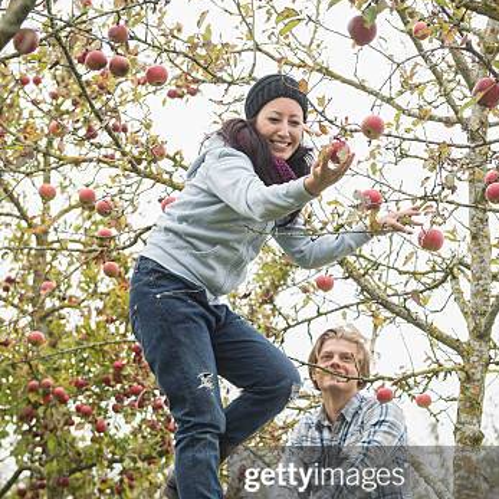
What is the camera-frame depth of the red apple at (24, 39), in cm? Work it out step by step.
Edge pixels: (26, 28), (26, 55)
Physical size across the line of sight ≈ 7.0 cm
Apparent size = 55 − 28 = 27 px
Focal length ≈ 1030 px
Distance from the camera = focal length × physical size / apparent size = 1030 × 7.0 / 27 = 267.0 cm
